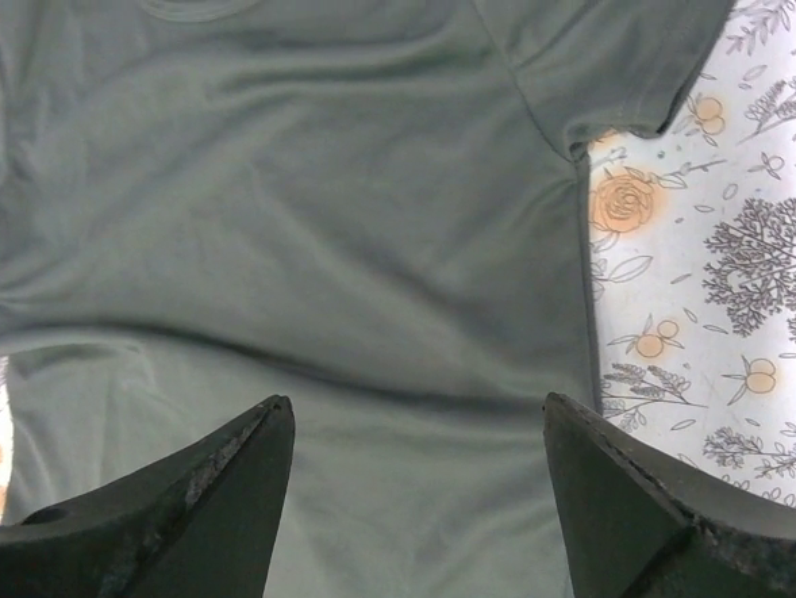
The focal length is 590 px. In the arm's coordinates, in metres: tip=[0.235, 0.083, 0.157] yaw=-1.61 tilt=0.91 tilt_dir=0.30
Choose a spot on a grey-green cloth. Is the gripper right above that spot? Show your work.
Grey-green cloth: at (261, 183)
Going straight down, the gripper lands at: (541, 358)
Offset right in the picture ≈ -0.165 m
Offset up in the picture ≈ 0.100 m
Picture right, in the arm's axes = (cos(yaw), sin(yaw)) = (cos(-1.61), sin(-1.61)) = (-0.039, -0.999)
Picture up, in the arm's axes = (-sin(yaw), cos(yaw)) = (0.999, -0.039)
Move = offset right × picture right + offset up × picture up = -0.165 × (-0.039, -0.999) + 0.100 × (0.999, -0.039) = (0.106, 0.161) m
Goal = tip + move = (0.235, 0.083) + (0.106, 0.161) = (0.341, 0.244) m
Length of the move = √(0.106² + 0.161²) = 0.193 m
Lined up (within 0.02 m)? 0.193 ≥ 0.02, so no
